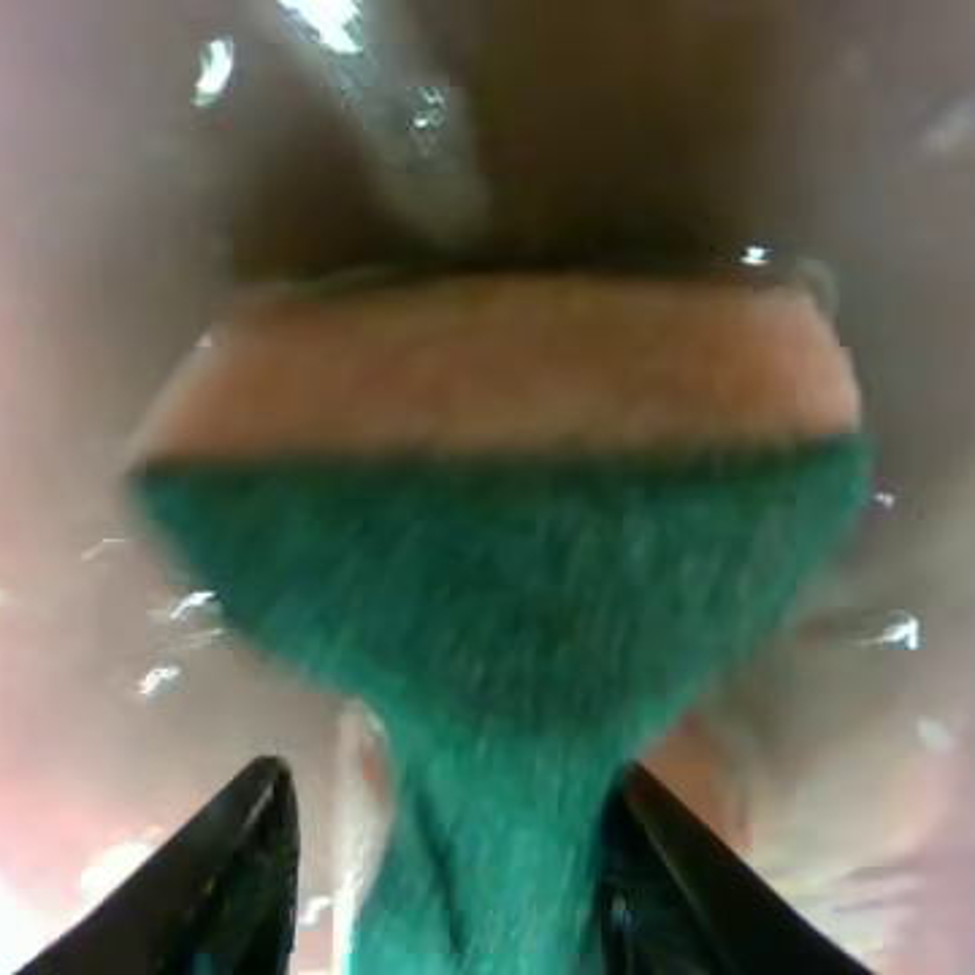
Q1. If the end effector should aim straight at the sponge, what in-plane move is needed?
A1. 0.4 centimeters to the right, 4.5 centimeters up

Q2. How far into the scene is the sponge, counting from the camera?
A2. 6.3 centimeters

